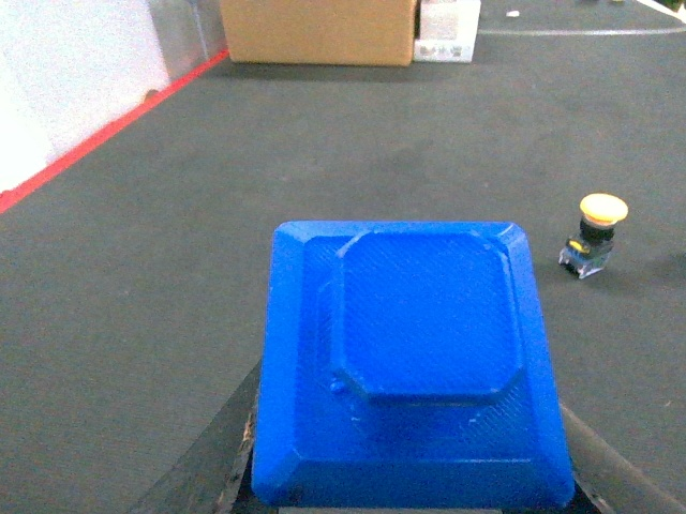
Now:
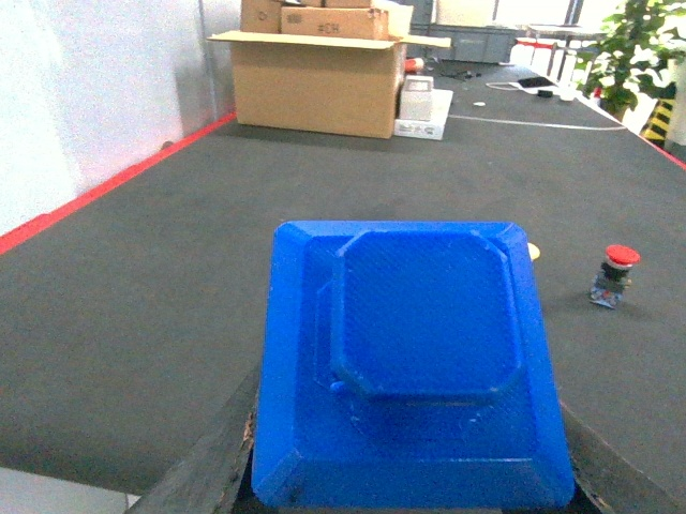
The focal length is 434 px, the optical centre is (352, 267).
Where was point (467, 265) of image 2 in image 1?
moved
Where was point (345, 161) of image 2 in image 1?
[358, 98]
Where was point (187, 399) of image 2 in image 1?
[163, 443]
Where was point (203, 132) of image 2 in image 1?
[192, 75]
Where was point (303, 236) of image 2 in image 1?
moved
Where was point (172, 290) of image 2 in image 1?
[149, 283]
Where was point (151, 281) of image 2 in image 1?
[126, 272]
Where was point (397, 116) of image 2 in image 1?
[417, 36]
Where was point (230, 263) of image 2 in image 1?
[222, 242]
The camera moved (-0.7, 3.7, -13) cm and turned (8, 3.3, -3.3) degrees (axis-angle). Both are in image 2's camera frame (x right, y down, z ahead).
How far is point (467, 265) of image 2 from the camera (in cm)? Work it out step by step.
Same point in image 1: it moved, so can't triangulate
Estimated depth: about 6.9 cm
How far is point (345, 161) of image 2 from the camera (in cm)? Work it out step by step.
Same point in image 1: (358, 98)
Lens distortion: small
Corrected for the turn = (358, 98) rotated by (-8, -3.3, 3.3) degrees = (341, 164)
Disparity in x = 341 - 345 = -4 px, too small to triangulate
Estimated depth: about 105.1 cm
